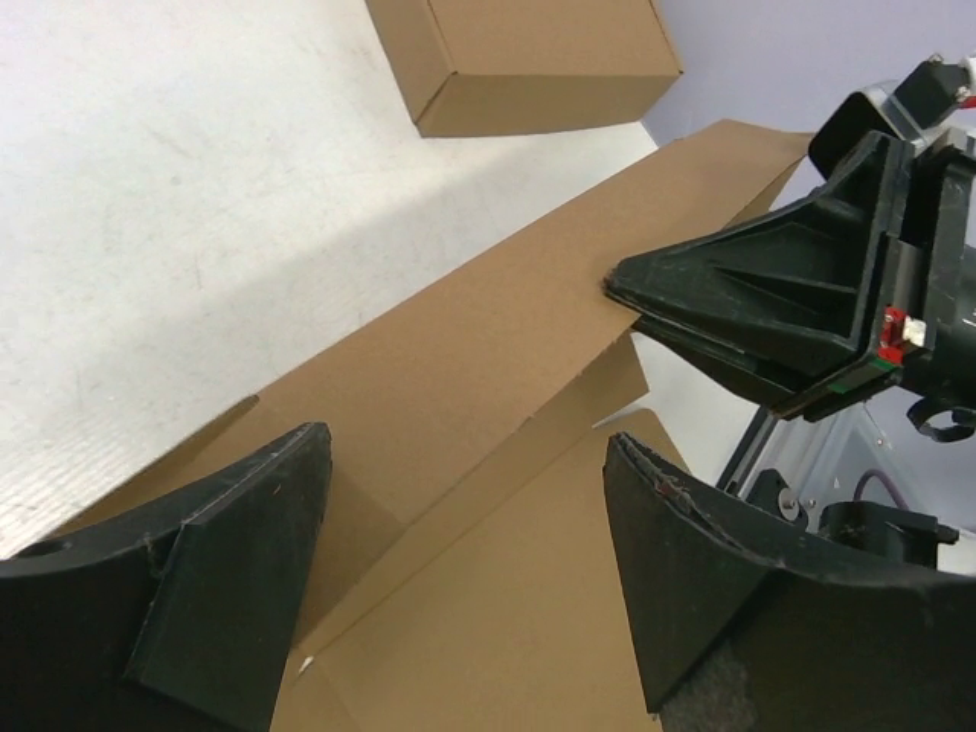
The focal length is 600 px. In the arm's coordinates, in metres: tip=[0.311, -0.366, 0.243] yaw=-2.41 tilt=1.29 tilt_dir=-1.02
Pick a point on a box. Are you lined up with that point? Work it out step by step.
Box: pixel (449, 403)
Where the gripper would land, going straight down: (443, 450)
Offset right in the picture ≈ 0.004 m
Offset up in the picture ≈ 0.015 m
Picture right, in the arm's axes = (cos(yaw), sin(yaw)) = (cos(-2.41), sin(-2.41)) = (-0.744, -0.668)
Picture up, in the arm's axes = (-sin(yaw), cos(yaw)) = (0.668, -0.744)
Move = offset right * picture right + offset up * picture up = 0.004 * (-0.744, -0.668) + 0.015 * (0.668, -0.744) = (0.007, -0.014) m
New position = tip + move = (0.311, -0.366) + (0.007, -0.014) = (0.318, -0.380) m
Length of the move = sqrt(0.007^2 + (-0.014)^2) = 0.016 m
Lined up (within 0.02 m)? 0.016 < 0.02, so yes
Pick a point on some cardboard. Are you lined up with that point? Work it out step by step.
Cardboard: pixel (482, 67)
Where the gripper would land, going straight down: (443, 450)
Offset right in the picture ≈ 0.085 m
Offset up in the picture ≈ 0.303 m
Picture right, in the arm's axes = (cos(yaw), sin(yaw)) = (cos(-2.41), sin(-2.41)) = (-0.744, -0.668)
Picture up, in the arm's axes = (-sin(yaw), cos(yaw)) = (0.668, -0.744)
Move = offset right * picture right + offset up * picture up = 0.085 * (-0.744, -0.668) + 0.303 * (0.668, -0.744) = (0.139, -0.282) m
New position = tip + move = (0.311, -0.366) + (0.139, -0.282) = (0.450, -0.648) m
Length of the move = sqrt(0.139^2 + (-0.282)^2) = 0.314 m
Lined up (within 0.02 m)? 0.314 >= 0.02, so no
